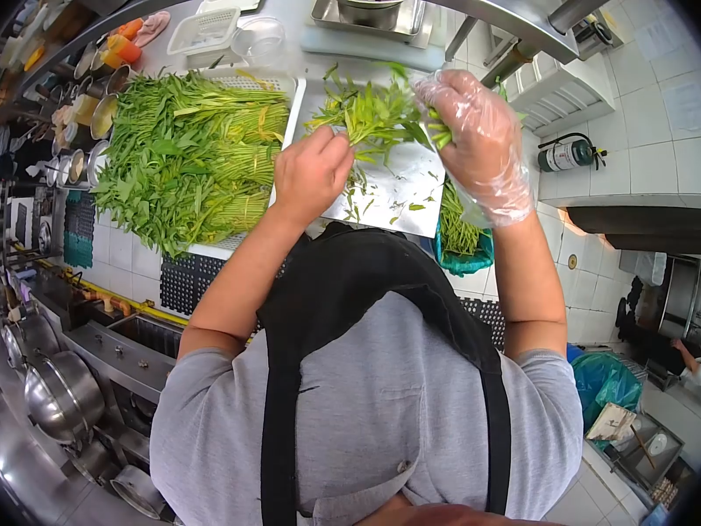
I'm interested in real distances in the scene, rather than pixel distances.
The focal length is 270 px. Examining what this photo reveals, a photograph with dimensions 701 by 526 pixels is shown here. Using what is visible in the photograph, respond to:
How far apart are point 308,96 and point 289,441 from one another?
70.8 cm

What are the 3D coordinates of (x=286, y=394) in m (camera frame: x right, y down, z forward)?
(-0.052, 0.108, 0.198)

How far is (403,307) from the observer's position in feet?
0.957

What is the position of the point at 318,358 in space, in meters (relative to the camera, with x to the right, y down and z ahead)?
(-0.029, 0.087, 0.233)

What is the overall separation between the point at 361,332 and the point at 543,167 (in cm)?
171.7

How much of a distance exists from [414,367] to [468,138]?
20.6 centimetres

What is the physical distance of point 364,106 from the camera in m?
0.350

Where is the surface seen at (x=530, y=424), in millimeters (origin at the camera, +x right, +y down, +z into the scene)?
(167, 150, 173)

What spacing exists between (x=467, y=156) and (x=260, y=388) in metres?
0.276

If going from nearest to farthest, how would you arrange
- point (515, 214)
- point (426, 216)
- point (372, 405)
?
1. point (372, 405)
2. point (515, 214)
3. point (426, 216)

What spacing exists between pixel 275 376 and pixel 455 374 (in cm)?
16.4

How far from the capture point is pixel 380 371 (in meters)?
0.225

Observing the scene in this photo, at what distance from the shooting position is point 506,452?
0.518 feet

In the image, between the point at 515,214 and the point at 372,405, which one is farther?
the point at 515,214

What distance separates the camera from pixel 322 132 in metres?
0.307

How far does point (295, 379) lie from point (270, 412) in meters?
0.037

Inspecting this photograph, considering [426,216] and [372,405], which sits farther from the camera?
[426,216]

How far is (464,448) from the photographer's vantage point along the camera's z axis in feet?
0.541

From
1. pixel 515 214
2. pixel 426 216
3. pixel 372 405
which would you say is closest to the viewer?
pixel 372 405

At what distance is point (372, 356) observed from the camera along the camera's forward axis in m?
0.237

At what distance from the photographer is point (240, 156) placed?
52.2 centimetres

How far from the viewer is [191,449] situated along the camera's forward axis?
146 millimetres
